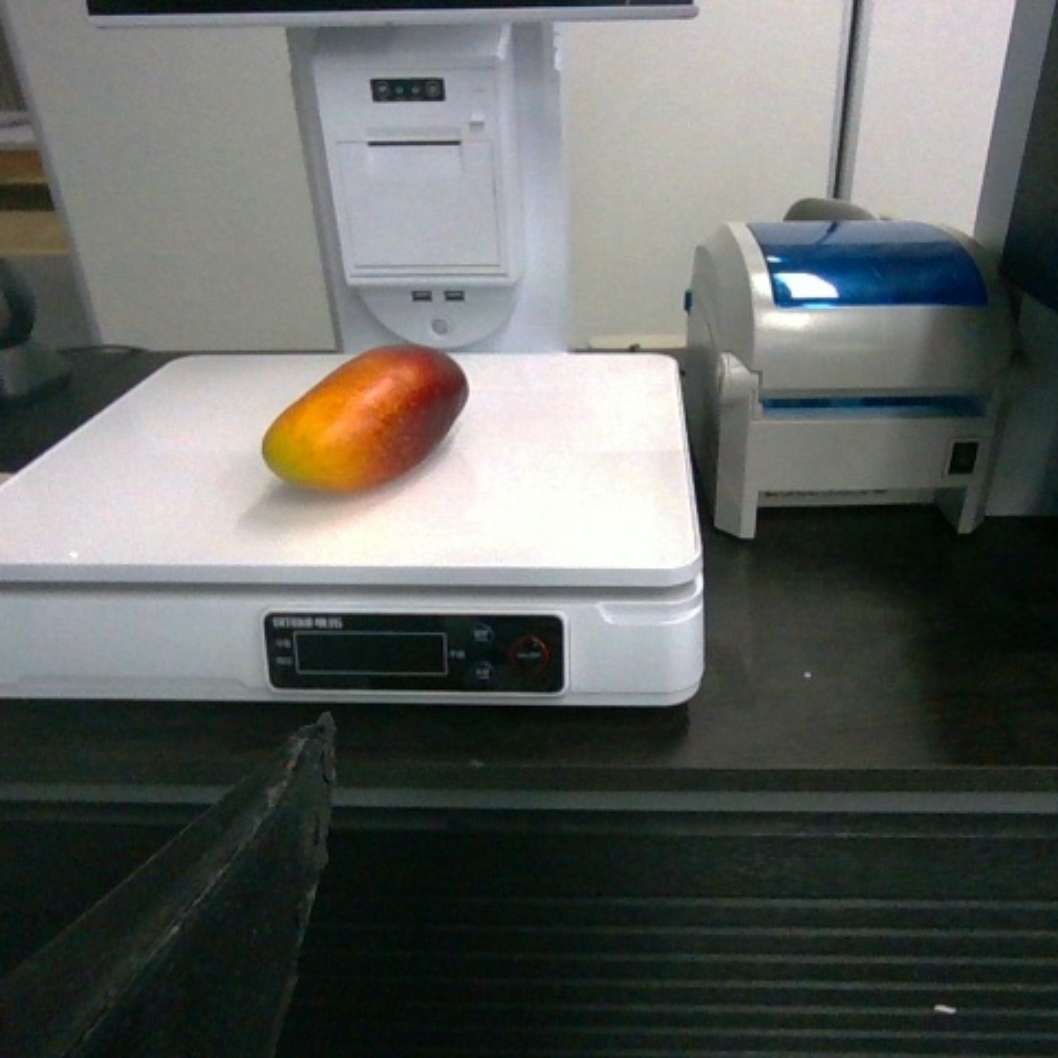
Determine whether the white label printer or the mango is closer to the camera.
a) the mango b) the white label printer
a)
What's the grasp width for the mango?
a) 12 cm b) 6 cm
b)
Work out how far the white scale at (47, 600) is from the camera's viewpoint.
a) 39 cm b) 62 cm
a)
